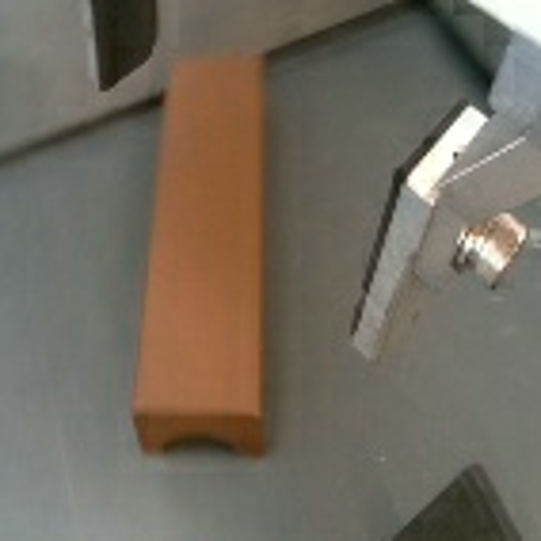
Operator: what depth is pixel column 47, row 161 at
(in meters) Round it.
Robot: 0.31 meters
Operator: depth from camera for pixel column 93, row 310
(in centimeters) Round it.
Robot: 26 centimeters
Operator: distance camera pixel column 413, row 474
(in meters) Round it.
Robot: 0.23 meters
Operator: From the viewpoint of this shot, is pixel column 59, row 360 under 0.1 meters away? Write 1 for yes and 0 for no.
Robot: 0
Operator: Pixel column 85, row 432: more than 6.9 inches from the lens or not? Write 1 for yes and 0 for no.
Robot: 1
